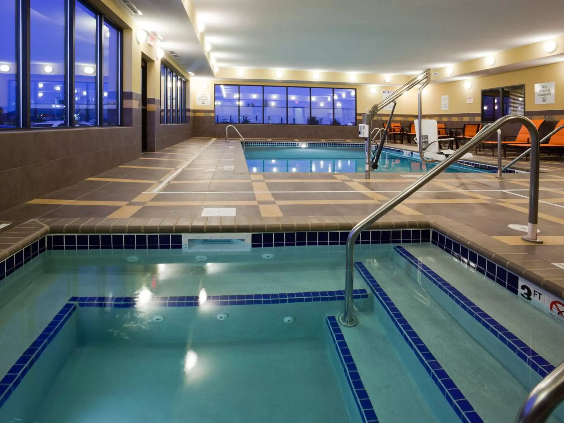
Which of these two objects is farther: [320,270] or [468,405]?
[320,270]

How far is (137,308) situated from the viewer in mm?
2032

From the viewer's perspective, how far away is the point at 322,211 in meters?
3.34

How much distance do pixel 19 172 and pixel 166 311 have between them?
2249mm

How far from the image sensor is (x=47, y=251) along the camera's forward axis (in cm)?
267

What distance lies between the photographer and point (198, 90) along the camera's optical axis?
15413 millimetres

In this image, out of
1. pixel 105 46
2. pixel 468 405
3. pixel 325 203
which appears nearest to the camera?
pixel 468 405

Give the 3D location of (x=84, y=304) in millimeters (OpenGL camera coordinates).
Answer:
(-906, -425, -2029)

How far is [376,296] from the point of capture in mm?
2169

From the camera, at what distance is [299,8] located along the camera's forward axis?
7191 mm

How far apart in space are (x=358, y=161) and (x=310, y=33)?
280cm

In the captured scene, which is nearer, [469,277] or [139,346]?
[139,346]

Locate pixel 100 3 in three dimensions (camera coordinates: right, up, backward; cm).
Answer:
(-220, 252, -535)

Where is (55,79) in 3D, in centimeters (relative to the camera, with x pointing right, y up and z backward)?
(-227, 132, -442)

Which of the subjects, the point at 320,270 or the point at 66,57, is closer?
the point at 320,270

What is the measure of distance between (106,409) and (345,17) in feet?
25.3

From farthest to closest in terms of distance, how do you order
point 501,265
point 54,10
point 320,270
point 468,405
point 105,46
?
point 105,46 > point 54,10 > point 320,270 > point 501,265 > point 468,405

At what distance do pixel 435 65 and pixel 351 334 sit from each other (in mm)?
12781

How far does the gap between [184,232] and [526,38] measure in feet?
29.6

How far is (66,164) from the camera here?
14.7 feet

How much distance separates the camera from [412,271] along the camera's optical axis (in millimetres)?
2537

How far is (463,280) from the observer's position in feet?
7.50

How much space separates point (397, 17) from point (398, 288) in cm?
669
